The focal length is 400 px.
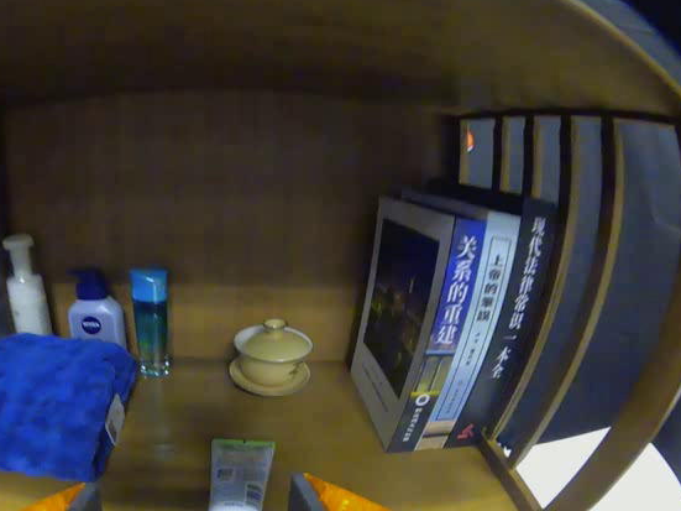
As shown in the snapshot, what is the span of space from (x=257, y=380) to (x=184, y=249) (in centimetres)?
19.2

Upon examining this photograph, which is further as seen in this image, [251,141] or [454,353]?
[251,141]

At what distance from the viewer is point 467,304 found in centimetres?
29.7

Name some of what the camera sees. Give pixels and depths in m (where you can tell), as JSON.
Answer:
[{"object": "folded blue towel", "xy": [36, 406]}, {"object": "clear blue bottle", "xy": [150, 321]}, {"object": "blue-capped white bottle", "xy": [95, 311], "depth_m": 0.376}, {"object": "saucer", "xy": [256, 389], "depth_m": 0.393}, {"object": "white pump bottle", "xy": [27, 286], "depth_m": 0.355}]

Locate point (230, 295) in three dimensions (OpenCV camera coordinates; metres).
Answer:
(-0.131, 0.054, 0.461)

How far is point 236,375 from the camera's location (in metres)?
0.415

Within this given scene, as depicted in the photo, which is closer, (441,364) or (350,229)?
(441,364)

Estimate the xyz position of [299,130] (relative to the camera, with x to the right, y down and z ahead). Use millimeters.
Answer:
(-36, -162, 433)

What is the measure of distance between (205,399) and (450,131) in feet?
1.519

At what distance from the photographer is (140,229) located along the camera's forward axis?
1.369ft

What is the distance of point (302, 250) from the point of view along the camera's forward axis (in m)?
0.469

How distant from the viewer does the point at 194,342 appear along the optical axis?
46.1 centimetres

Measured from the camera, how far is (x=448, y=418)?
33.0 centimetres

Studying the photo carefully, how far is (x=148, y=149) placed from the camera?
398 mm

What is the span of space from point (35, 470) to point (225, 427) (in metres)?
0.184

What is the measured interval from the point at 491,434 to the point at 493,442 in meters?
0.011

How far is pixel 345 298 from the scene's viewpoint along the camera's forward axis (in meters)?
0.492
